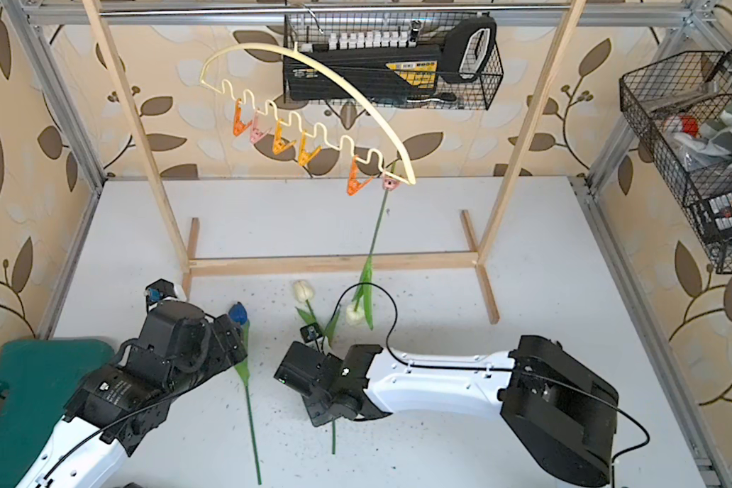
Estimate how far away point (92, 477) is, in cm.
47.9
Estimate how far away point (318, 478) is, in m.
0.82
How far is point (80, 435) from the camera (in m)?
0.49
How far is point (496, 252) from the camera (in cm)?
109.9
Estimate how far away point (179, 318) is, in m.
0.57
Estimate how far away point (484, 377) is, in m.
0.52
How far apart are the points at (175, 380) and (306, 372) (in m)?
0.17
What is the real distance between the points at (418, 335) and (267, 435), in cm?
33.6
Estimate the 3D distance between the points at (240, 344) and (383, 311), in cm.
39.4
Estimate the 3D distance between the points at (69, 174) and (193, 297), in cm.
41.9
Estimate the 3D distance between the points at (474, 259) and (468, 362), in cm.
53.9
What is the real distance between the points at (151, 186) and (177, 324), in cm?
35.1
